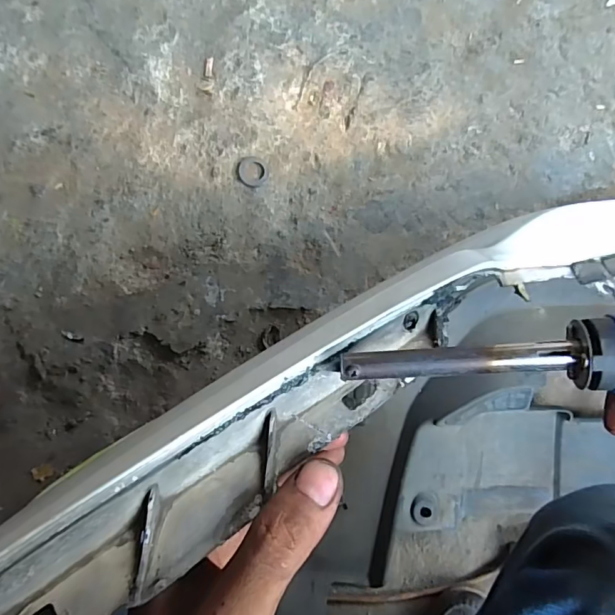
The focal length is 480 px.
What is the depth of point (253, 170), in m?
0.68
